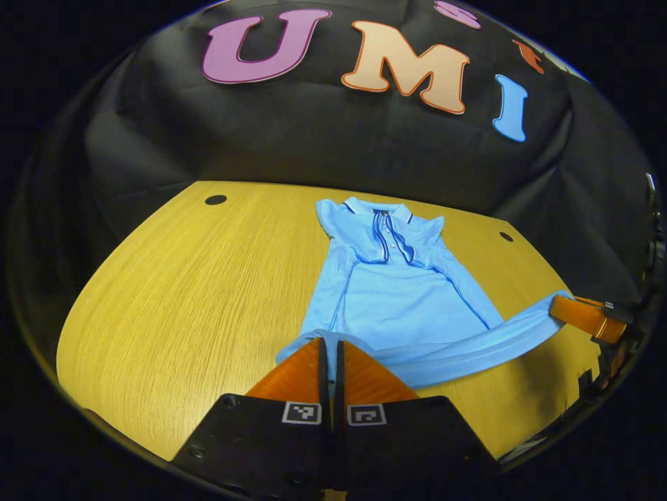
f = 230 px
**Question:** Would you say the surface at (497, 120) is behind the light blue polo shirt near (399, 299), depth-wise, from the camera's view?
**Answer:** Yes.

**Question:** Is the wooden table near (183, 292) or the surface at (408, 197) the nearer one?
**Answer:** wooden table near (183, 292)

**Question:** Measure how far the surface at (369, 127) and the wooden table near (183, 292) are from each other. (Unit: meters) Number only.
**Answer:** 0.529

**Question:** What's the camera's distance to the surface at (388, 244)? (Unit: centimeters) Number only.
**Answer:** 39.3

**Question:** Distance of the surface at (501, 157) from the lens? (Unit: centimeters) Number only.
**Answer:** 47.9

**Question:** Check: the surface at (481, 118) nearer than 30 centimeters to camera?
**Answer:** No.

